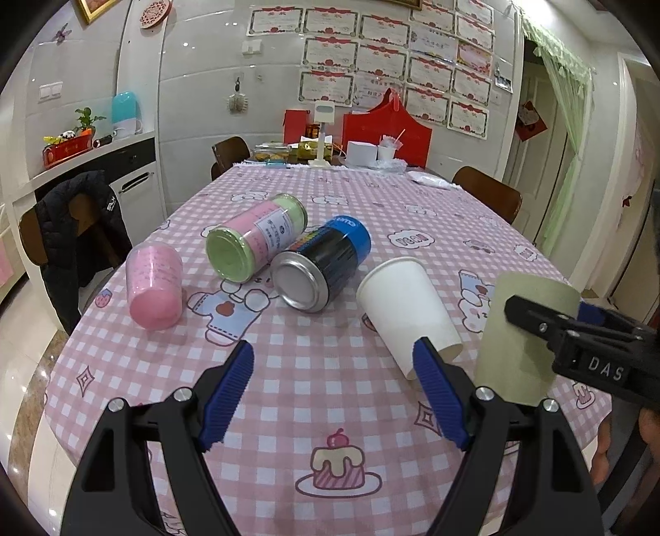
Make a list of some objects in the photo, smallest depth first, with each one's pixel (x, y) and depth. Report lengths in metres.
pink plastic cup: [154, 270]; 0.195 m
white paper cup: [399, 297]; 0.199 m
black and blue can: [308, 275]; 0.216 m
brown wooden chair: [505, 201]; 0.770 m
brown wooden chair: [233, 150]; 0.873 m
white paper cup: [384, 153]; 0.900 m
red box: [390, 118]; 0.968 m
red box: [295, 121]; 1.007 m

